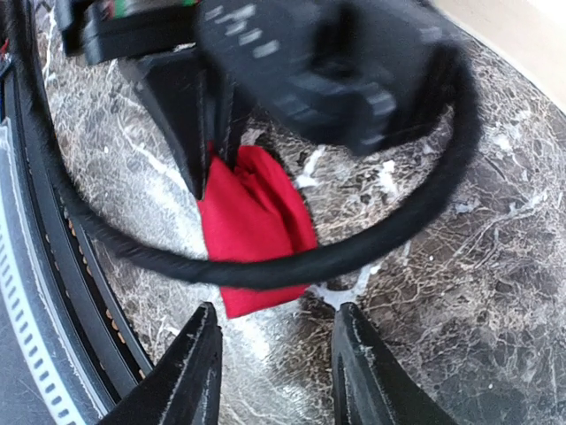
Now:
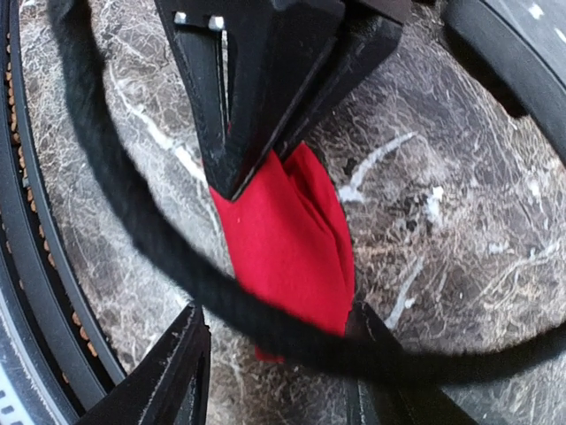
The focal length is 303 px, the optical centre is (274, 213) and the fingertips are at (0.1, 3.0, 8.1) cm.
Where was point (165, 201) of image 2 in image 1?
[164, 211]
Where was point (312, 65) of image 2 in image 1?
[197, 94]
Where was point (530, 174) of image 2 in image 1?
[495, 130]
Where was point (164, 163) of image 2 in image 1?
[161, 183]
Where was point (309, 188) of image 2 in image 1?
[267, 182]
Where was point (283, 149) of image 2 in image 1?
[224, 156]
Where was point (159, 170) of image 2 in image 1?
[157, 189]
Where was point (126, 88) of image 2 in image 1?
[131, 133]
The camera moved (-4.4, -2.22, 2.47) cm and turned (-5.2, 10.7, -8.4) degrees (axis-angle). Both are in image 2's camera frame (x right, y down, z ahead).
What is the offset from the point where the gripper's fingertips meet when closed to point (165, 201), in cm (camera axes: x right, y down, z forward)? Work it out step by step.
In image 1: (164, 211)
Lens distortion: small
Corrected for the turn = (164, 211) rotated by (5.2, -10.7, 8.4) degrees = (97, 160)
Disparity in x = 97 - 165 = -68 px
Pixels from centre = 97 - 274 = -177 px
Depth = (focal length * move right - pixels from centre * move ahead) / disparity = (303 * (-4.4) - (-177) * 2.47) / (-68) = (-1333.2 - (-437.19)) / (-68) = -896.01 / (-68) = 13.2 cm
Right of the camera ≈ -4.9 cm
Down from the camera ≈ -0.5 cm
From the fingertips = (right, down, depth) - fingertips = (-4.9, -0.5, 13.2) - (0.1, 3.0, 8.1) = (-5.0, -3.5, 5.1) cm
If I closed now, would that point be between the fingertips? no
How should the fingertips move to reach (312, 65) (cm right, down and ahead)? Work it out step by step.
In image 1: (197, 94)
Lens distortion: significant, but it mostly cancels in the depth
Corrected for the turn = (197, 94) rotated by (5.2, -10.7, 8.4) degrees = (151, 36)
Disparity in x = 151 - 312 = -161 px
Pixels from centre = 151 - 274 = -123 px
Depth = (focal length * move right - pixels from centre * move ahead) / disparity = (303 * (-4.4) - (-123) * 2.47) / (-161) = (-1333.2 - (-303.81)) / (-161) = -1029.39 / (-161) = 6.4 cm
Right of the camera ≈ 0.9 cm
Down from the camera ≈ -3.4 cm
From the fingertips = (right, down, depth) - fingertips = (0.9, -3.4, 6.4) - (0.1, 3.0, 8.1) = (0.8, -6.4, -1.7) cm
If I closed now, would that point be between the fingertips? no
